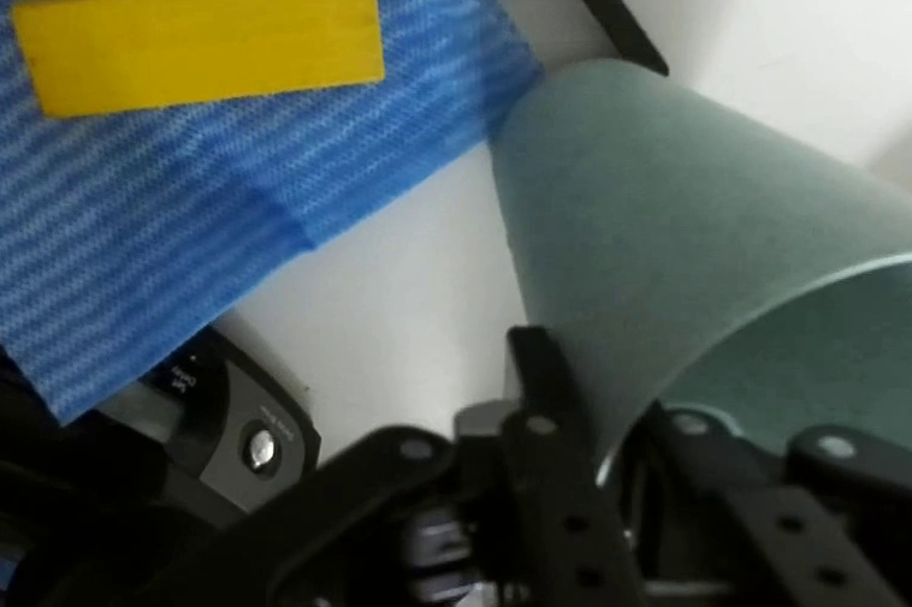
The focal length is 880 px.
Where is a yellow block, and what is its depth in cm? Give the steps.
Position in the image: (205, 31)
Opposite edges: (23, 52), (377, 11)
Size in pixels = √((377 − 23)² + (52 − 11)²) = 356 px
Actual size ≈ 8.1 cm
Distance = focal length × actual size / size in pixels = 880 × 8.1 / 356 = 20.0 cm
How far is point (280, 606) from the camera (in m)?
0.09
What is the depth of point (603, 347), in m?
0.14
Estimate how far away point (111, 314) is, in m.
0.24
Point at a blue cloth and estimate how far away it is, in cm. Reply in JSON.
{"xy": [104, 224], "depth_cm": 24.4}
